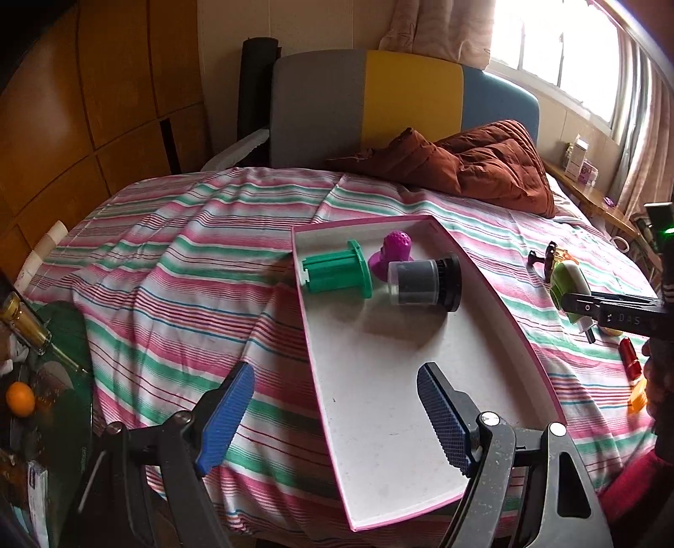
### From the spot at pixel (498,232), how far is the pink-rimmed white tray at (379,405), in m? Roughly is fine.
0.35

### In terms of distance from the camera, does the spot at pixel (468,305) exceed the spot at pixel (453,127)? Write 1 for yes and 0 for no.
0

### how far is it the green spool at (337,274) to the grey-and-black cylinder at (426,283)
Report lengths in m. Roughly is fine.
0.08

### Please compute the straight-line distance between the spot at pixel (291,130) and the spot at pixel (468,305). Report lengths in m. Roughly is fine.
0.94

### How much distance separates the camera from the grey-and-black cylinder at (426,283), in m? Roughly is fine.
0.22

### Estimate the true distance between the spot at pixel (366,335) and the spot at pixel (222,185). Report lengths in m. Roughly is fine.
0.42

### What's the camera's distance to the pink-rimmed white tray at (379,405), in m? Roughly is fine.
0.18

